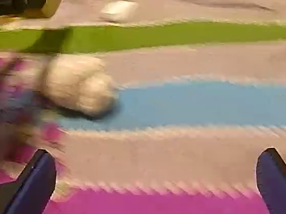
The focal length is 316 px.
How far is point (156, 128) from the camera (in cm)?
21.8
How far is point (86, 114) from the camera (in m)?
0.235
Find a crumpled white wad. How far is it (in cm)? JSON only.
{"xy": [81, 86], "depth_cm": 21.9}
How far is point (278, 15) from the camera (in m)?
0.293
